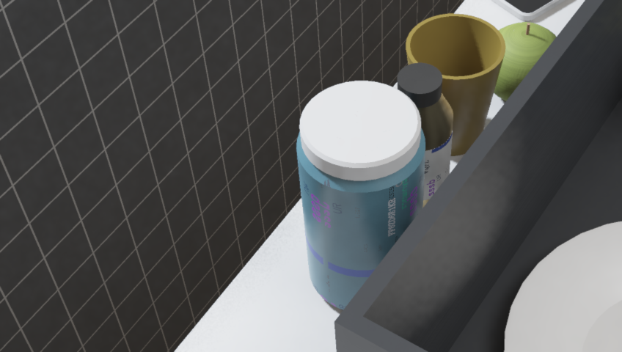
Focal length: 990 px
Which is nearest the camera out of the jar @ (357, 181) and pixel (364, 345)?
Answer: Pixel (364, 345)
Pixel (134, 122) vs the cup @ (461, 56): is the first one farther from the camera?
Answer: Yes
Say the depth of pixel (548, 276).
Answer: Approx. 66.1 cm
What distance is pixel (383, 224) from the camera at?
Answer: Approx. 59.8 cm
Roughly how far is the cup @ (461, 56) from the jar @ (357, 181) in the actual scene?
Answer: Approx. 22.4 cm
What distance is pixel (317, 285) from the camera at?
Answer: Approx. 67.3 cm
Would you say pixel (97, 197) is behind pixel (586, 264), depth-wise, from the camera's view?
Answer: Yes
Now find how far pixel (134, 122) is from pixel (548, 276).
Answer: Approx. 56.2 cm
